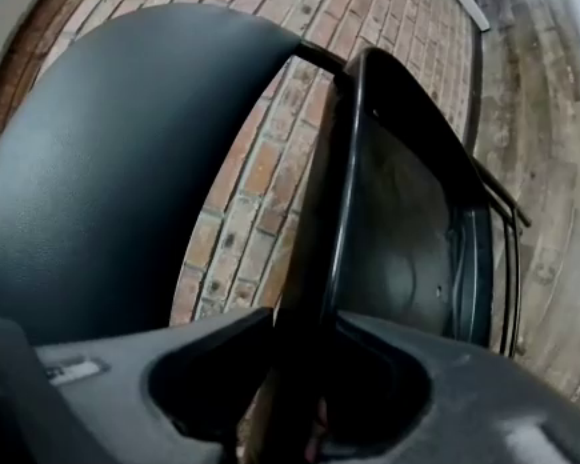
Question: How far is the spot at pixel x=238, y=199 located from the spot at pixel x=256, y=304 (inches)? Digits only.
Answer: 9.5

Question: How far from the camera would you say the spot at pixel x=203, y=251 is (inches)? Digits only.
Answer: 15.5

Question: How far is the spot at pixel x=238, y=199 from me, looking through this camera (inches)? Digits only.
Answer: 15.3

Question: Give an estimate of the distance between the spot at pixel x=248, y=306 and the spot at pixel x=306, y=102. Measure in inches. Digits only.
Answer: 18.3

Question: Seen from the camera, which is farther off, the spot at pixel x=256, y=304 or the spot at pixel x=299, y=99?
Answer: spot at pixel x=256, y=304

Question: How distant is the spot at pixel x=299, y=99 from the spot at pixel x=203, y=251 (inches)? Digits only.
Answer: 14.5

